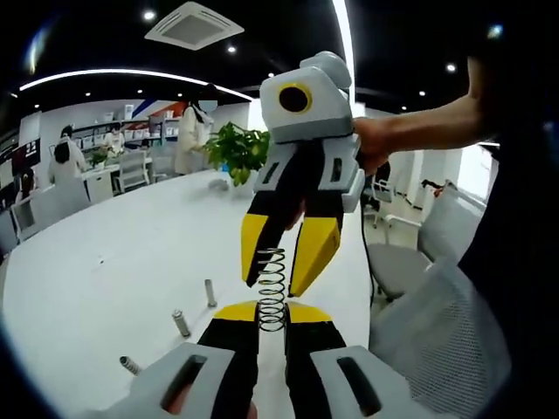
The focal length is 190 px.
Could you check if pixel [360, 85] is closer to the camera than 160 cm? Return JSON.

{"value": false}

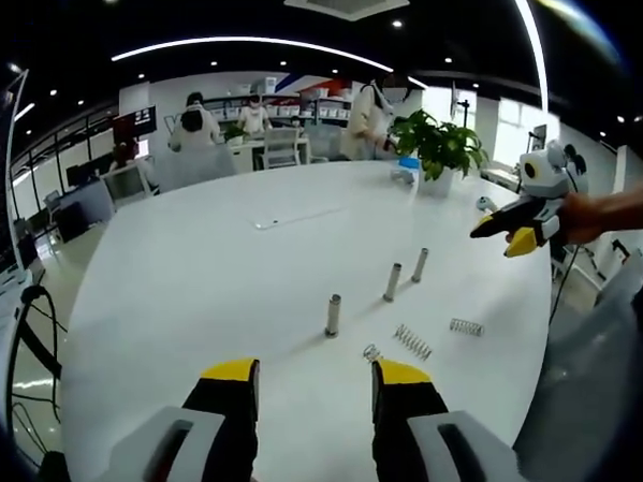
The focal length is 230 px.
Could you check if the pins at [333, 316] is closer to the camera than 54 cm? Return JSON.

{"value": true}

